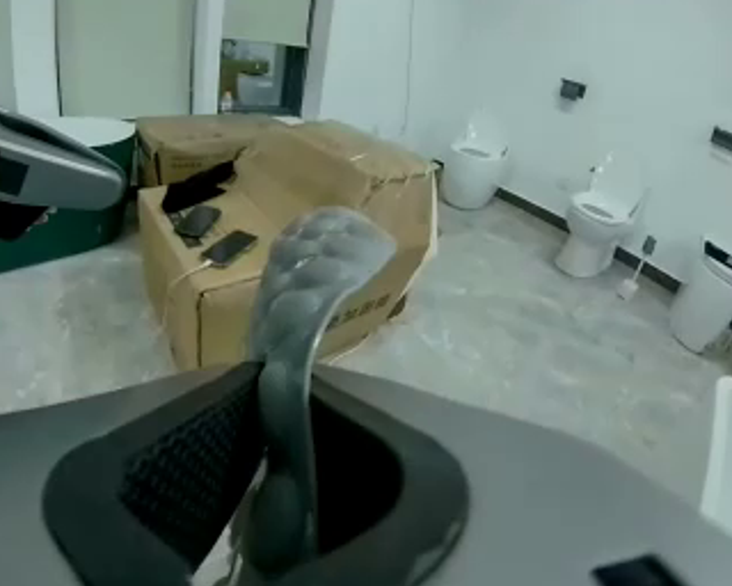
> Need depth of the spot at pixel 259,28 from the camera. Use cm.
164.8 cm
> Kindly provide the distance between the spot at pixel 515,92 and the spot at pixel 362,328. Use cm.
241.9 cm
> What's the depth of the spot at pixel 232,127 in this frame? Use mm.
1372 mm
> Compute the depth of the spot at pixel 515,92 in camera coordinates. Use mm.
2473 mm
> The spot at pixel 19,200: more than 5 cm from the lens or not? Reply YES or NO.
YES
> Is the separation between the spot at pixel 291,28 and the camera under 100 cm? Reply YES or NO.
NO
